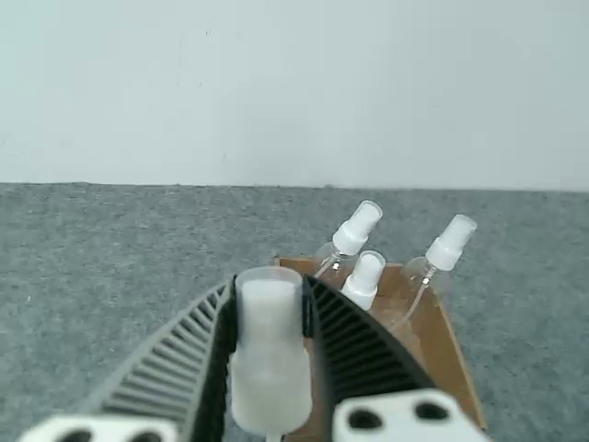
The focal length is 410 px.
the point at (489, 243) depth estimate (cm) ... 47.2
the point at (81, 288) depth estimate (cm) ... 36.1
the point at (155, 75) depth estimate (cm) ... 41.8
